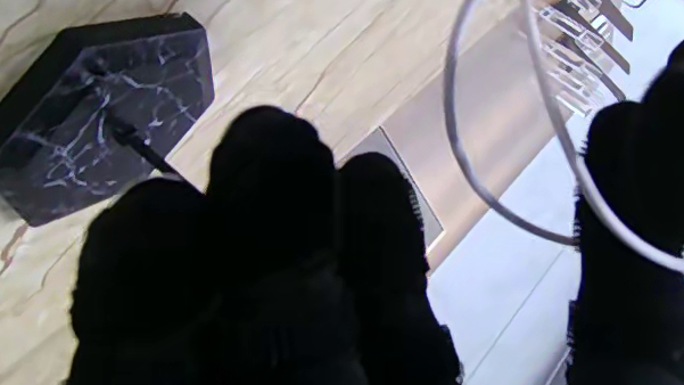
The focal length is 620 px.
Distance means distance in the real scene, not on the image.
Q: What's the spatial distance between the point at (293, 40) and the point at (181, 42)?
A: 10.2 cm.
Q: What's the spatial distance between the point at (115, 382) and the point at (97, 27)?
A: 16.4 cm.
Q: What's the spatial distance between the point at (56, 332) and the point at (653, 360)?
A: 34.5 cm.
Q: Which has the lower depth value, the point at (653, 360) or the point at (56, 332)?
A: The point at (653, 360).
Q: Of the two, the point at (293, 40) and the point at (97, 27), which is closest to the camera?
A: The point at (97, 27).
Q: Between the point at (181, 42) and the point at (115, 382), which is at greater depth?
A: The point at (181, 42).
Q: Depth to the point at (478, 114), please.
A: 69.4 cm.
